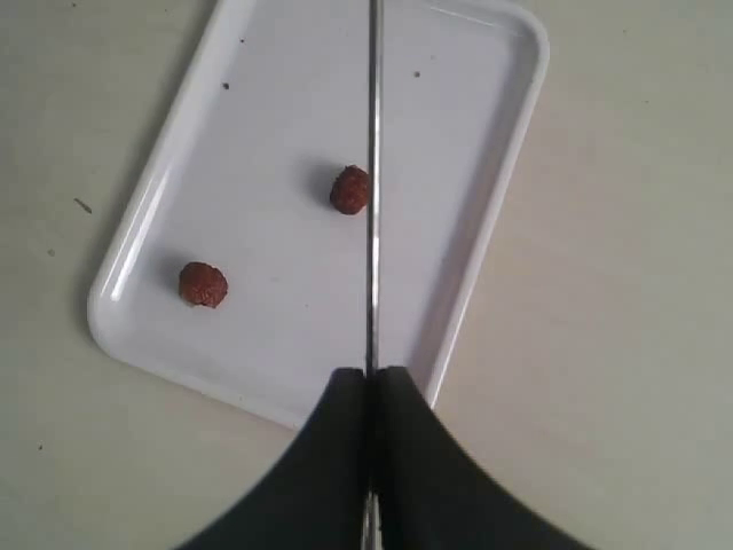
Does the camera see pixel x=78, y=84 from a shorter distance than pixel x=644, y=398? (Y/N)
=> N
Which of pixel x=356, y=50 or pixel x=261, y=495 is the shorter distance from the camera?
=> pixel x=261, y=495
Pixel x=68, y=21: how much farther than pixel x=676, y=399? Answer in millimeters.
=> 69
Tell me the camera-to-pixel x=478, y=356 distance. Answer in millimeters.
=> 294
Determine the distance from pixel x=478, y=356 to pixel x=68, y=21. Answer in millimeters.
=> 318
